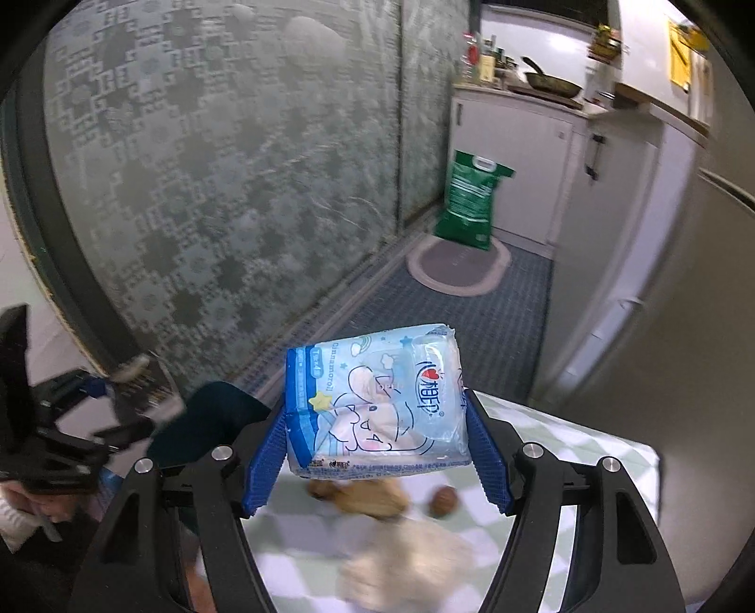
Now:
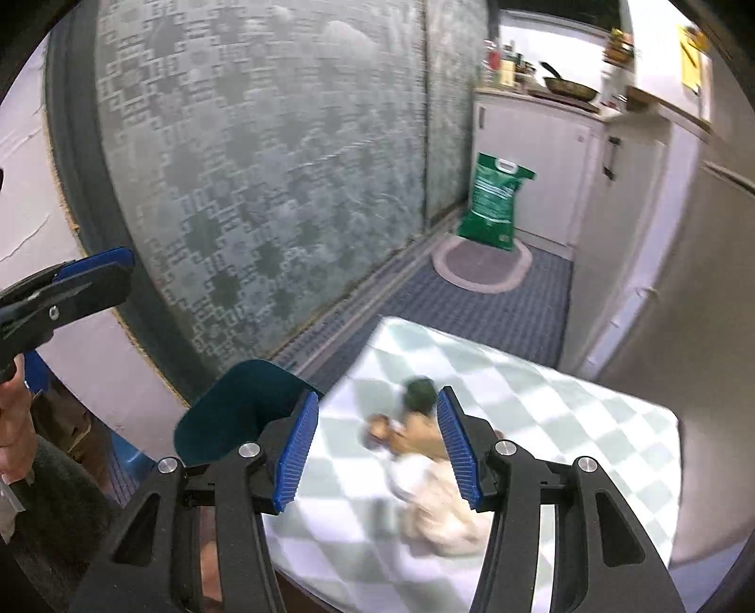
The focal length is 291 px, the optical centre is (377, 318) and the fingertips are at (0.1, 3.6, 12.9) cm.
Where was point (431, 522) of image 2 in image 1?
[366, 588]
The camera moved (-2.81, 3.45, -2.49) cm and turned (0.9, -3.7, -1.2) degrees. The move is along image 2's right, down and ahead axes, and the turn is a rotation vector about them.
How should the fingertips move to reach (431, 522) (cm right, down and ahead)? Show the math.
Same point in image 1: (366, 588)
Lens distortion: too large to triangulate
Depth by eye ≈ 12.3 cm
Right of the camera ≈ 2.8 cm
Down from the camera ≈ 10.8 cm
From the fingertips = (right, down, depth) - fingertips = (2.8, 10.8, 12.3) - (0.1, 3.6, 12.9) = (2.7, 7.2, -0.6) cm
Between the fingers? no
